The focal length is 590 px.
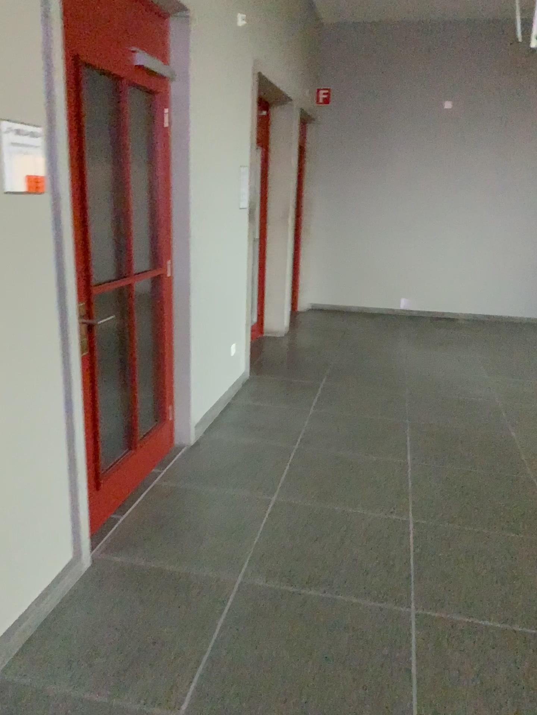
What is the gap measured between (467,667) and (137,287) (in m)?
2.24

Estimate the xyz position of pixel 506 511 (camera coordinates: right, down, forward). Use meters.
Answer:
(1.22, 0.82, 3.02)

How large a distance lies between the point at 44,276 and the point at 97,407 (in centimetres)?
93

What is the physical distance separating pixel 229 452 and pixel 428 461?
1195mm

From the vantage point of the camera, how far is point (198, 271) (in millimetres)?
3670

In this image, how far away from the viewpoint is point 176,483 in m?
3.18

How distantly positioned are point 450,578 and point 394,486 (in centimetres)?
80

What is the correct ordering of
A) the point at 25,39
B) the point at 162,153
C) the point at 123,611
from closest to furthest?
the point at 25,39, the point at 123,611, the point at 162,153

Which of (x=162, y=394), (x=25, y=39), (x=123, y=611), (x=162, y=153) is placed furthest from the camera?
(x=162, y=394)

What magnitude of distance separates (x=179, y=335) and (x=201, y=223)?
75 centimetres

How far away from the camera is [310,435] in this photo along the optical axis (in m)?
3.87

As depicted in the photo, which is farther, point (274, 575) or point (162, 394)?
point (162, 394)

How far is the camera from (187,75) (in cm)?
318

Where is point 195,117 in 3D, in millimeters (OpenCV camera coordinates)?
(-418, -1358, 3455)

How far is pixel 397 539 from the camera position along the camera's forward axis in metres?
2.73

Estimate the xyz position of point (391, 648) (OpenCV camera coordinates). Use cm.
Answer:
(43, 104, 207)

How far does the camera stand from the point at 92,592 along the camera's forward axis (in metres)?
2.29

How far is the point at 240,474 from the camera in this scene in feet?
10.8

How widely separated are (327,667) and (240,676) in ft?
0.96

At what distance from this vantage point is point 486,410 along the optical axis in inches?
174

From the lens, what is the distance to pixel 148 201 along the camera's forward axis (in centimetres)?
311

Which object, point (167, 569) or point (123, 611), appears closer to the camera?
point (123, 611)

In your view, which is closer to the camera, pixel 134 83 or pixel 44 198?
pixel 44 198
